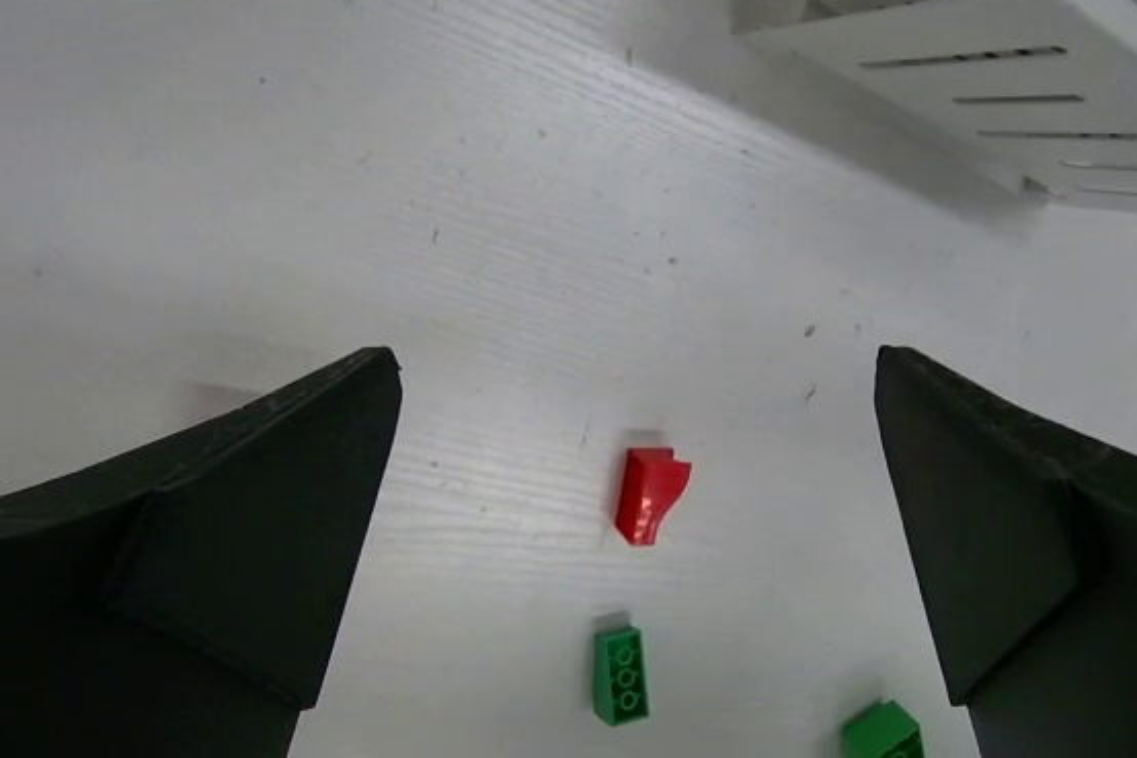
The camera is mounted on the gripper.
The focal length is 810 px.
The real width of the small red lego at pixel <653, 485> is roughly 1.9 cm.
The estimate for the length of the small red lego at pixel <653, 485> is 3.5 cm.
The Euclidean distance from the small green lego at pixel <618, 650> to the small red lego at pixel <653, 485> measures 6.9 cm.
